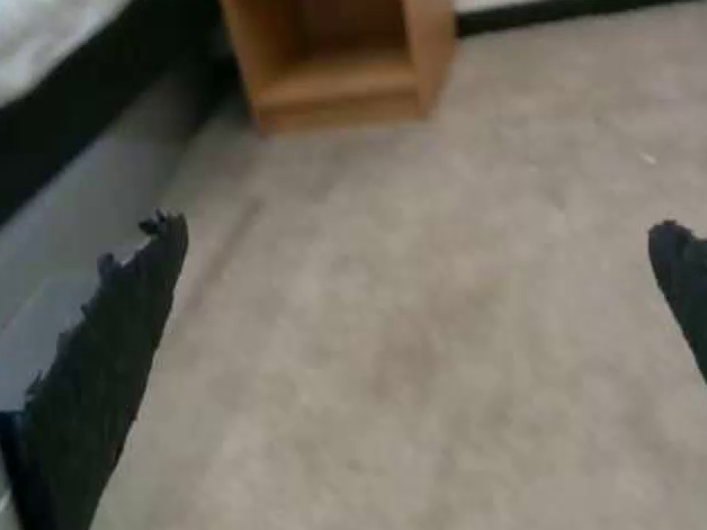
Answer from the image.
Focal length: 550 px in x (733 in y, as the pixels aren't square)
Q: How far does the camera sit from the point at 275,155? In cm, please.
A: around 115.5 centimeters
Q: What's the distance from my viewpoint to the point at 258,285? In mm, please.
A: around 872 millimeters
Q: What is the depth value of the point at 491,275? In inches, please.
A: around 29.1 inches
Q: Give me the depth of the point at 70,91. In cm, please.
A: around 88.1 centimeters
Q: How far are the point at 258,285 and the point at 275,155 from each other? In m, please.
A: around 0.346 meters
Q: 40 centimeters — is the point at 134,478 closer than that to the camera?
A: no
